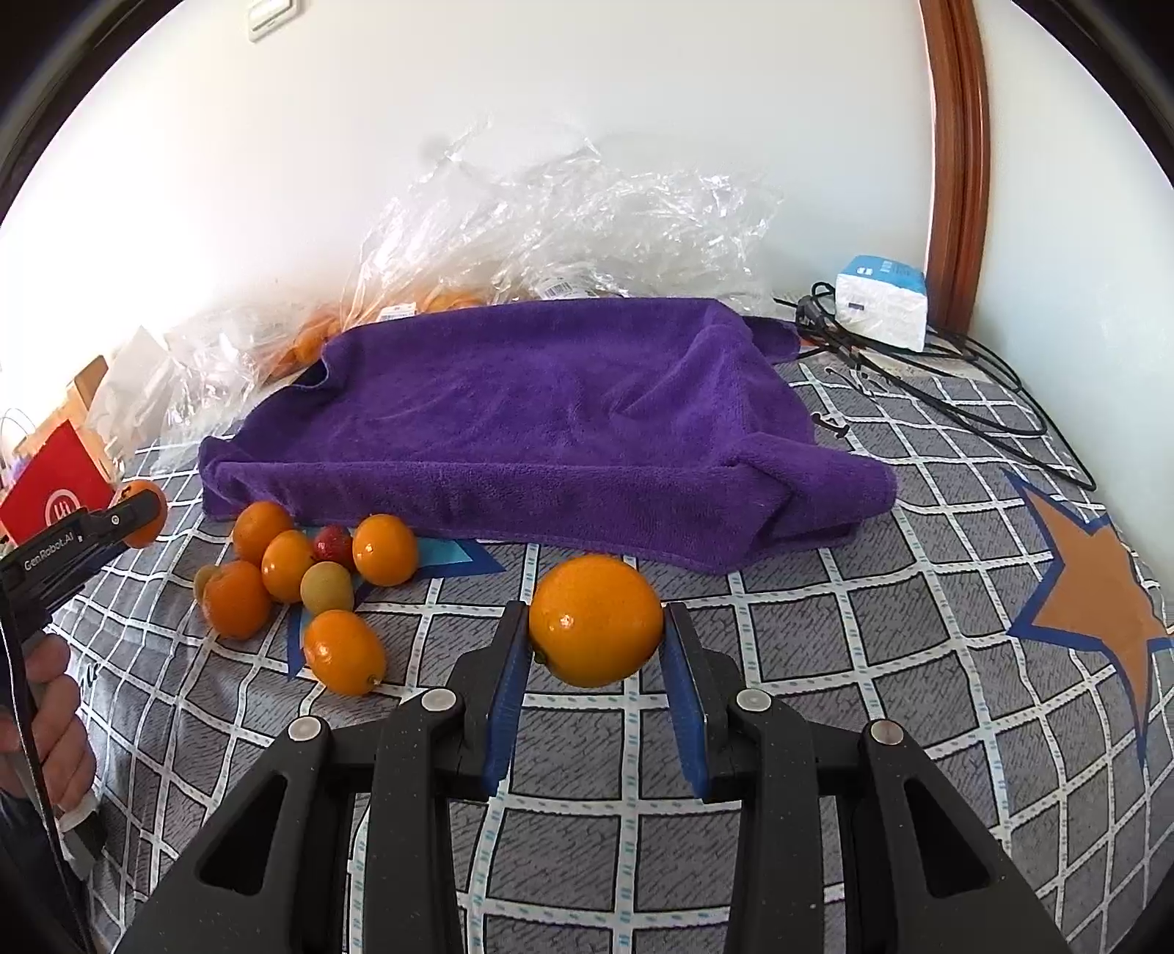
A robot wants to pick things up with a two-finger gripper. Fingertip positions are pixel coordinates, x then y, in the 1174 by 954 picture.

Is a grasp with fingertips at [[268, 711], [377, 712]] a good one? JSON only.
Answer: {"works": false, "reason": "slips"}

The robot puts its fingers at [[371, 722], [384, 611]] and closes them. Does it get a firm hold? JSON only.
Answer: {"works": true}

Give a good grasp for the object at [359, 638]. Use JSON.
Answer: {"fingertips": [[316, 710], [397, 617]]}

